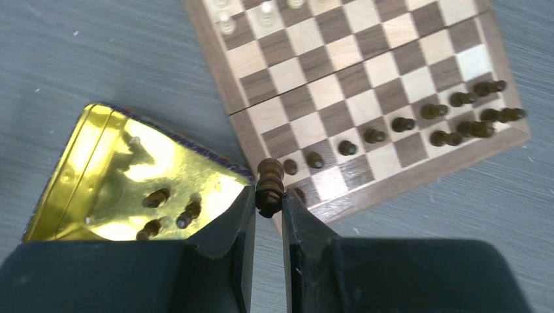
The checkered wooden board near [366, 78] sits 28.4 centimeters from the camera.
The estimated depth of the gold tray near [72, 169] from the camera is 28.1 centimeters.
The camera sees the spot at [321, 154] at a depth of 28.9 centimeters.
The picture puts the spot at [523, 83] at a depth of 31.6 centimeters.
The camera is separated from the spot at [91, 148] by 29.4 centimeters.
From where the picture was taken, the spot at [57, 184] is about 26.8 centimeters away.
